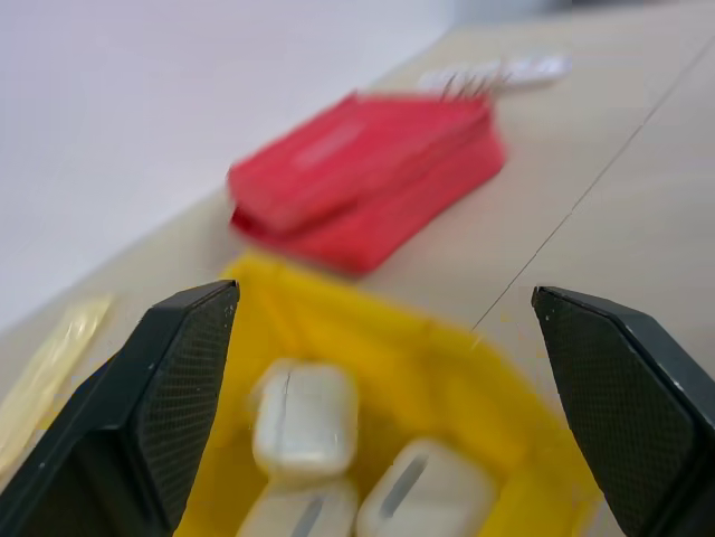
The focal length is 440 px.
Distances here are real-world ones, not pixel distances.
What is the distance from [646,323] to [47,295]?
57.9 cm

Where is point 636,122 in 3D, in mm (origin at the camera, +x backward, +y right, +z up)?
(-387, 249, 131)

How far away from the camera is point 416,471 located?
18.1cm

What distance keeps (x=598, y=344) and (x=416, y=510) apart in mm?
120

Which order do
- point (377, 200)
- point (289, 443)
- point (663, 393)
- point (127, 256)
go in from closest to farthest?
point (663, 393)
point (289, 443)
point (377, 200)
point (127, 256)

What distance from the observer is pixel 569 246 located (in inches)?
11.42

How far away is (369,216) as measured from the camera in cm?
31.4

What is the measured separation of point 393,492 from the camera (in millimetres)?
179

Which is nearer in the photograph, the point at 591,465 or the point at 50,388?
the point at 591,465

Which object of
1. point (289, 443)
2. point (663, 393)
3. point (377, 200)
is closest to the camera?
point (663, 393)

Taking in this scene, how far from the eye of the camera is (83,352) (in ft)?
1.283

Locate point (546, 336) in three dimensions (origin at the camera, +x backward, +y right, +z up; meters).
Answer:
(-0.096, 0.042, -0.014)

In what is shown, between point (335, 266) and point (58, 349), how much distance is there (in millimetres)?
289

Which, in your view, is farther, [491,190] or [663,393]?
[491,190]

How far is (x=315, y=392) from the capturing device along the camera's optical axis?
8.28 inches

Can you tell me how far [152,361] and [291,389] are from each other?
0.159 meters

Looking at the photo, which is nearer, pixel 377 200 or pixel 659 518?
pixel 659 518

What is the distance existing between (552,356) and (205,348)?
7.0 centimetres

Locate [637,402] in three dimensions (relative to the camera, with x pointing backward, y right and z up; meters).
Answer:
(-0.066, 0.042, -0.020)

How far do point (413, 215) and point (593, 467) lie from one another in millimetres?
253

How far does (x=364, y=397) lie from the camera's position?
223 millimetres

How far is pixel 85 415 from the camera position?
0.056 meters

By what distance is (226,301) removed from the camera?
9.3 cm
